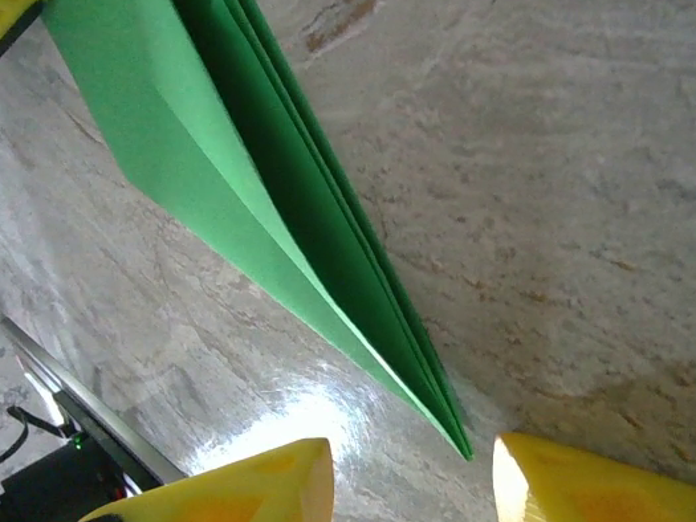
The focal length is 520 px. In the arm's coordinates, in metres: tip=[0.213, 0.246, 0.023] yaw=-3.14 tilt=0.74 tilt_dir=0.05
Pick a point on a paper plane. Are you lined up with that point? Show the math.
Paper plane: at (183, 105)
Spot straight below the gripper: (446, 433)
Error right in the picture ≈ -0.072 m
Error up in the picture ≈ 0.054 m
Picture right, in the arm's axes = (cos(yaw), sin(yaw)) = (cos(-3.14), sin(-3.14)) = (-1.000, -0.002)
Picture up, in the arm's axes = (-sin(yaw), cos(yaw)) = (0.002, -1.000)
Move = error right × picture right + error up × picture up = -0.072 × (-1.000, -0.002) + 0.054 × (0.002, -1.000) = (0.072, -0.054) m
New position = tip + move = (0.213, 0.246) + (0.072, -0.054) = (0.285, 0.192) m
Distance to move = √(0.072² + (-0.054)²) = 0.090 m
Lined up (within 0.02 m)? 0.090 ≥ 0.02, so no
